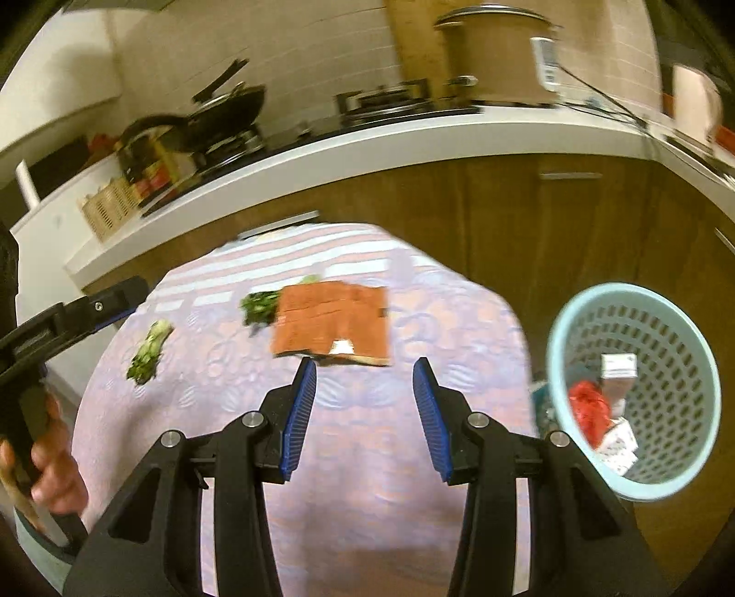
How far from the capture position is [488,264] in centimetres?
49.2

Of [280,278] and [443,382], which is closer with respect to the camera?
[443,382]

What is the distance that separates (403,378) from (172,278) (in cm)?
43.2

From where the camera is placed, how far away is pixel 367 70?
675mm

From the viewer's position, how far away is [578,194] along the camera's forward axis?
1.225 ft

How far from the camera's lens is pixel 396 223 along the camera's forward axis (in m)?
0.438

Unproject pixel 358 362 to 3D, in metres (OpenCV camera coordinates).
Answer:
(-0.007, 0.051, 0.222)

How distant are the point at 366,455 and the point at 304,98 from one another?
3.176ft

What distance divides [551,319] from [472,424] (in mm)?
670

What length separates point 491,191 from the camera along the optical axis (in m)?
0.392

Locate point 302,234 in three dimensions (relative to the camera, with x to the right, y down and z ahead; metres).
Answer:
(-0.090, -0.089, 0.379)

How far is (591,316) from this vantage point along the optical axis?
28.1 cm

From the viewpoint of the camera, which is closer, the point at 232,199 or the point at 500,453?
the point at 500,453

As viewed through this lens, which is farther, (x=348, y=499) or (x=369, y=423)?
(x=369, y=423)

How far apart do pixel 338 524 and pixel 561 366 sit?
23.6cm

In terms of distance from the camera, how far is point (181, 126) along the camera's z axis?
16.45 inches

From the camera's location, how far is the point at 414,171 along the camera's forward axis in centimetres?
37.7

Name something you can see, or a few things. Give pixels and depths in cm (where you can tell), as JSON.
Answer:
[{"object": "pale green vegetable scrap", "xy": [149, 351], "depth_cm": 27.1}, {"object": "rice cooker", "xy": [496, 55]}, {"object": "pink patterned tablecloth", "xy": [367, 436], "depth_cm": 17.9}, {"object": "small white box", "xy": [617, 367]}, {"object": "white countertop", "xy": [367, 147], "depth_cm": 34.0}, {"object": "orange wrapper", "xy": [332, 323], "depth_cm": 23.6}]
